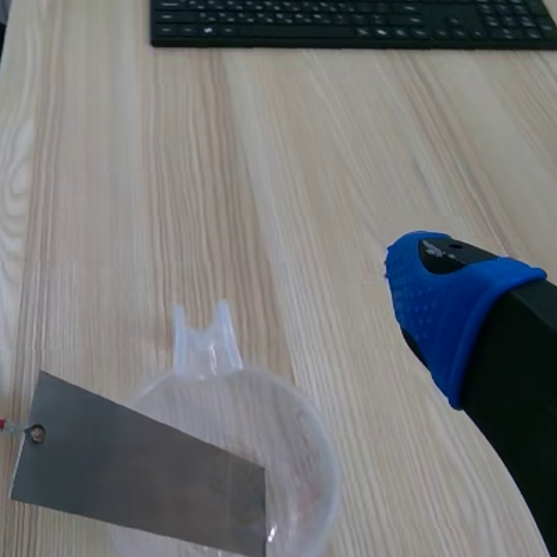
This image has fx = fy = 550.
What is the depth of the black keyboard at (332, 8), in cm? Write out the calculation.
Actual span ~ 41.6 cm
Edges: (149, 7), (549, 10)
Span in pixels = sqrt((549 - 149)**2 + (10 - 7)**2) = 400 px
Distance from the camera = focal length * actual span / span in pixels = 550 * 41.6 / 400 = 57.2 cm
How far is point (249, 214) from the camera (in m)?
0.400
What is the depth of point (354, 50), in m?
0.527
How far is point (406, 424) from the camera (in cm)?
31.3
